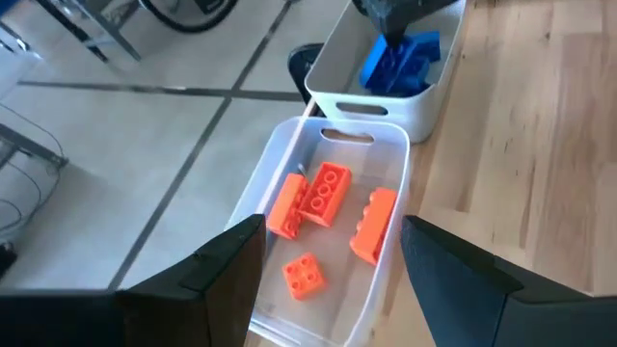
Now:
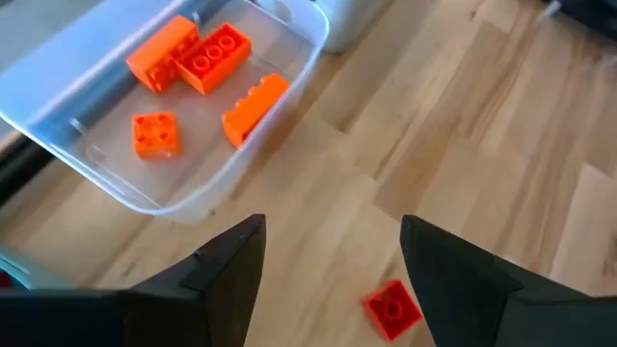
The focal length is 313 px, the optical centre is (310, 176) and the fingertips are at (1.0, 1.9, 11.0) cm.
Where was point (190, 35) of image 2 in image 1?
[301, 185]
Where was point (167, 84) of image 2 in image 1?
[298, 228]
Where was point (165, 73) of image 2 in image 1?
[294, 222]
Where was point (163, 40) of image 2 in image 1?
[284, 197]
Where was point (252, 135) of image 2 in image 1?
[381, 252]
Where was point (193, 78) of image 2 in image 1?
[315, 218]
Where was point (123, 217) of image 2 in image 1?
out of view
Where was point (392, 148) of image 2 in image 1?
[526, 208]
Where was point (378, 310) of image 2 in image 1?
out of view
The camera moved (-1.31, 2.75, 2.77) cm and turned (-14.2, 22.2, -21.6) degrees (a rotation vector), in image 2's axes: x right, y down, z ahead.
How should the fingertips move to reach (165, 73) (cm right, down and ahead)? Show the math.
In image 1: (294, 222)
Lens distortion: small
With the camera's turn undone = (294, 222) rotated by (14.2, -22.2, 21.6) degrees = (163, 111)
Disparity in y = 111 - 73 = 38 px
Pixels from centre = 111 - 176 = -65 px
Depth = (focal length · move down - pixels from centre · move ahead) / disparity = (313 · 2.75 - (-65) · 2.77) / 38 = (860.75 - (-180.05)) / 38 = 1040.8 / 38 = 27.4 cm
Right of the camera = (x - centre x) · depth / focal length = (165 - 310) · 27.4 / 313 = -12.7 cm
Down from the camera = (y - centre y) · depth / focal length = (73 - 176) · 27.4 / 313 = -9.0 cm
Offset = (right, down, depth) - fingertips = (-12.7, -9.0, 27.4) - (1.0, 1.9, 11.0) = (-13.7, -10.9, 16.4) cm
Between the fingers? no
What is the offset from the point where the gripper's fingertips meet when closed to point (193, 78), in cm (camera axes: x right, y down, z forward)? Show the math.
In image 1: (315, 218)
Lens distortion: small
With the camera's turn undone = (315, 218) rotated by (14.2, -22.2, 21.6) degrees = (188, 116)
Disparity in y = 116 - 78 = 38 px
Pixels from centre = 116 - 176 = -60 px
Depth = (focal length · move down - pixels from centre · move ahead) / disparity = (313 · 2.75 - (-60) · 2.77) / 38 = (860.75 - (-166.2)) / 38 = 1026.95 / 38 = 27.0 cm
Right of the camera = (x - centre x) · depth / focal length = (193 - 310) · 27.0 / 313 = -10.1 cm
Down from the camera = (y - centre y) · depth / focal length = (78 - 176) · 27.0 / 313 = -8.5 cm
Offset = (right, down, depth) - fingertips = (-10.1, -8.5, 27.0) - (1.0, 1.9, 11.0) = (-11.1, -10.4, 16.0) cm
Between the fingers? no
